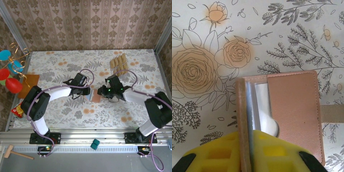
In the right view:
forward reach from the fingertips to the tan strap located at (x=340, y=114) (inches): 2.1
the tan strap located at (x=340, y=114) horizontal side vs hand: right
